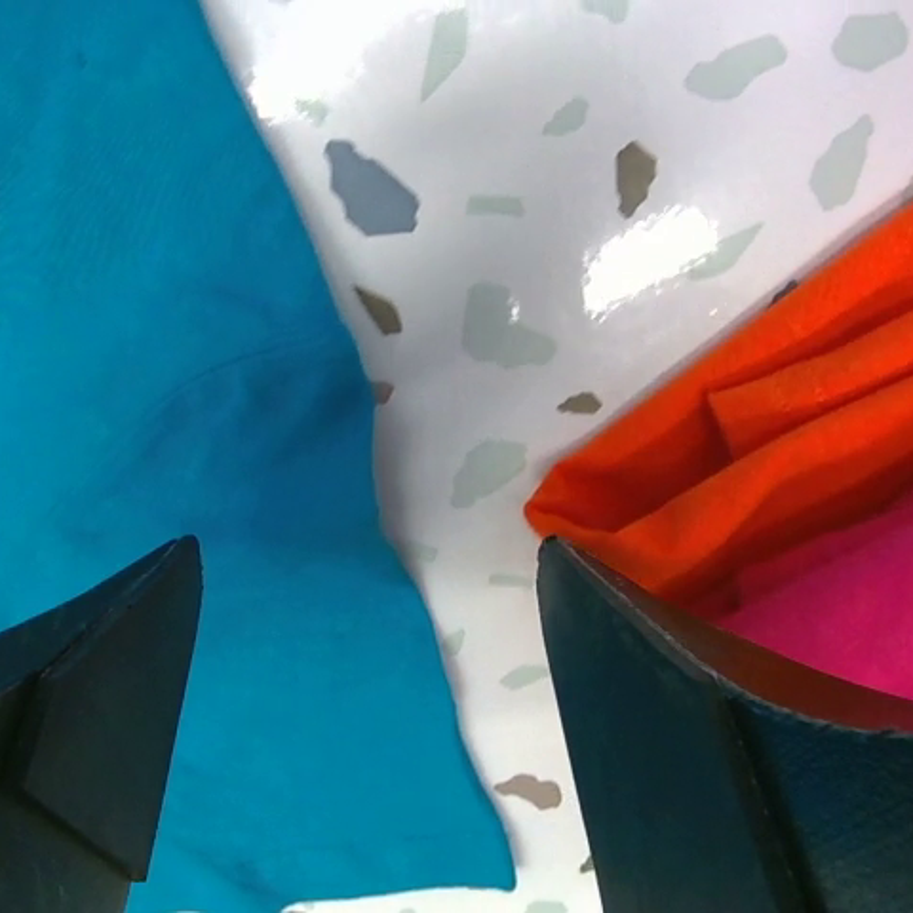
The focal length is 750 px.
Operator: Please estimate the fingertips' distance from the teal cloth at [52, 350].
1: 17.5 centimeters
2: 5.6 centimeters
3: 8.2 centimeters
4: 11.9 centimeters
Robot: 3: 8.2 centimeters
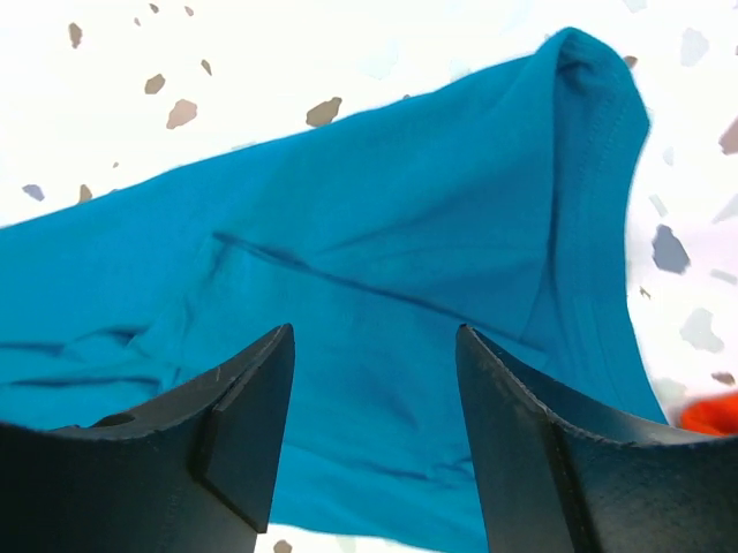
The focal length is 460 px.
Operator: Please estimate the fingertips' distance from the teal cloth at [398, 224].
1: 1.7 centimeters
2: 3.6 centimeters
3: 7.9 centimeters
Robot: 3: 7.9 centimeters
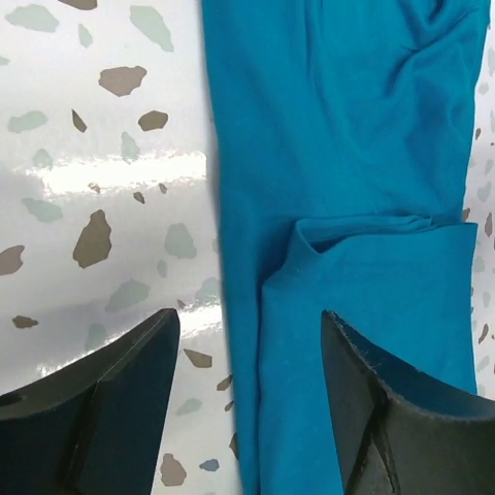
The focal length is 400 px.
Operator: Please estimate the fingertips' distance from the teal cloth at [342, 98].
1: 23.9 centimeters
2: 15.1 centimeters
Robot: 2: 15.1 centimeters
